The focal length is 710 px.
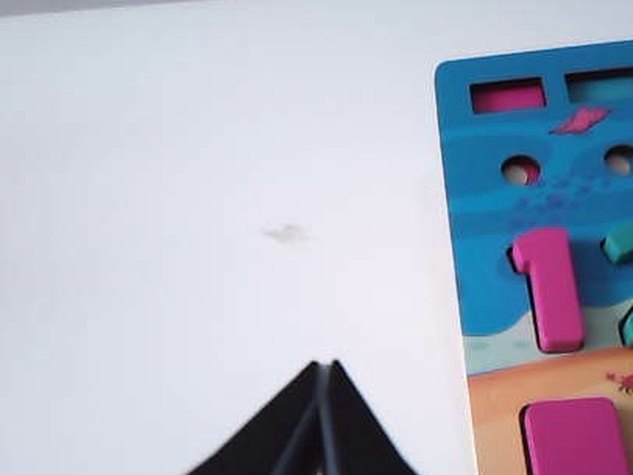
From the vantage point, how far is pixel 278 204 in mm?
324

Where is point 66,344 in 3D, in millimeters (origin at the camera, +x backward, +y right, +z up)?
(-275, -95, -41)

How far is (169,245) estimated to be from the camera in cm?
31.3

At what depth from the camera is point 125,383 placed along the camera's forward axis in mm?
255

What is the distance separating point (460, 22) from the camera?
0.44m

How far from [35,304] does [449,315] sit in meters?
0.17

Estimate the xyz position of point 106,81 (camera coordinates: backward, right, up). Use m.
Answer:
(-0.434, -0.123, 0.092)

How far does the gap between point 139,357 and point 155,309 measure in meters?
0.02

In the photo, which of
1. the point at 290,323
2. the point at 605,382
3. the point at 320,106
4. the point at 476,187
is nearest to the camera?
the point at 605,382

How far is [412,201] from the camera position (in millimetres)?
313

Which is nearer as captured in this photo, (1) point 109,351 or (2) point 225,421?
(2) point 225,421

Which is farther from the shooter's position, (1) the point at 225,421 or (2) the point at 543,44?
(2) the point at 543,44

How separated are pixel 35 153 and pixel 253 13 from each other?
17.6cm

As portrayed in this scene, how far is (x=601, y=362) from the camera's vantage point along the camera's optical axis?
194mm

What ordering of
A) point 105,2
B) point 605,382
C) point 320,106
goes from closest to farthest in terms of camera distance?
point 605,382 → point 320,106 → point 105,2

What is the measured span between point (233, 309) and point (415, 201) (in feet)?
0.31

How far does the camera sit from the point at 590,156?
230mm

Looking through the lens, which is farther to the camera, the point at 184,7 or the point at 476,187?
the point at 184,7

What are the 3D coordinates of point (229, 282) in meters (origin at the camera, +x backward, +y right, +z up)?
(-0.288, -0.035, -0.018)

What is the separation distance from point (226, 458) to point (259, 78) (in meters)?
0.35

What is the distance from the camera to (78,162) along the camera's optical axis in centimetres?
37.5

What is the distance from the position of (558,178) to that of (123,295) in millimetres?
175

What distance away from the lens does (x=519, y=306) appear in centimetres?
20.7
